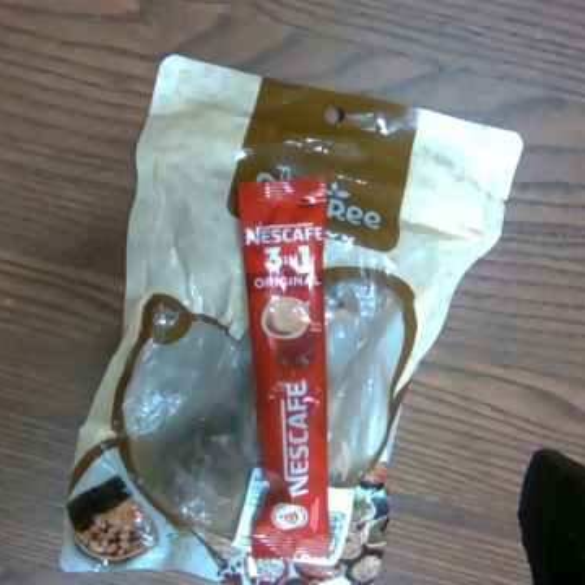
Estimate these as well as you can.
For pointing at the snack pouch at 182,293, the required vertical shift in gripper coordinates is down.
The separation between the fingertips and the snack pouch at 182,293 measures 132 mm.
